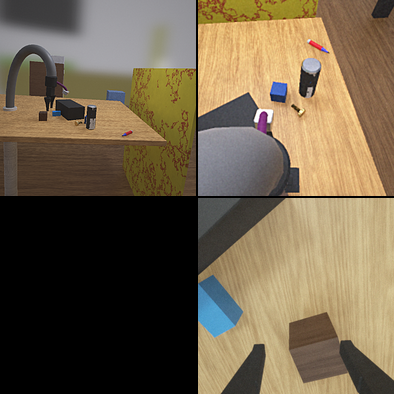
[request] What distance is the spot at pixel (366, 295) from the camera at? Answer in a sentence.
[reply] It's 18.4cm away.
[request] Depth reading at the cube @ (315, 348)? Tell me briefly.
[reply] Depth: 15.1cm.
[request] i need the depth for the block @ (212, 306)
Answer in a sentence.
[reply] The depth is 14.9cm.
